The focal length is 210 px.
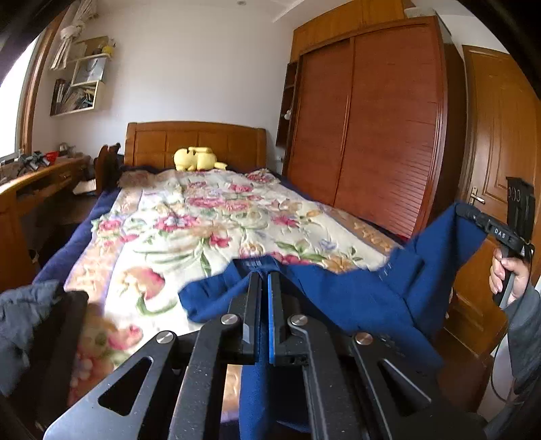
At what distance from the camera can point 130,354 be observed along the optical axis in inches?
10.63

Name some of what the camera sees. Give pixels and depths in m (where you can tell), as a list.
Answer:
- wooden wardrobe (365,118): 1.044 m
- yellow plush toy (198,158): 1.576 m
- large dark blue garment (355,290)
- floral quilt (210,220): 0.898 m
- grey garment (24,311)

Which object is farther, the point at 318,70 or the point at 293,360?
the point at 318,70

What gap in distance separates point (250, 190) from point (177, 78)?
134.3cm

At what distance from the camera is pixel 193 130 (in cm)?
169.5

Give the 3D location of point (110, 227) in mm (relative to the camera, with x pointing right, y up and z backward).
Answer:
(-655, -1, -701)

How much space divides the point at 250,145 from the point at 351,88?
1.142 metres

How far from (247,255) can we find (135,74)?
1.962 meters

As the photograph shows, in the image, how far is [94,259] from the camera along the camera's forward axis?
1.622 feet

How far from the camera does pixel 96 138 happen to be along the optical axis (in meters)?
1.344

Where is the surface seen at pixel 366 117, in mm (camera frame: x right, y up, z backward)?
(611, 668, -1040)

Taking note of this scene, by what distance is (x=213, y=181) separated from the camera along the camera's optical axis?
1.516 m

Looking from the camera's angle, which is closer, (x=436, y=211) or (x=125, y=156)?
(x=436, y=211)

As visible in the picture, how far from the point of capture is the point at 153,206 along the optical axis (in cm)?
96.7

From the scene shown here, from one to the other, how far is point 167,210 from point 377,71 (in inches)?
56.92

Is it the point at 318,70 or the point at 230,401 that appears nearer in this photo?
the point at 230,401

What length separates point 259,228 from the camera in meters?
0.879

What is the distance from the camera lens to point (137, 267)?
517mm
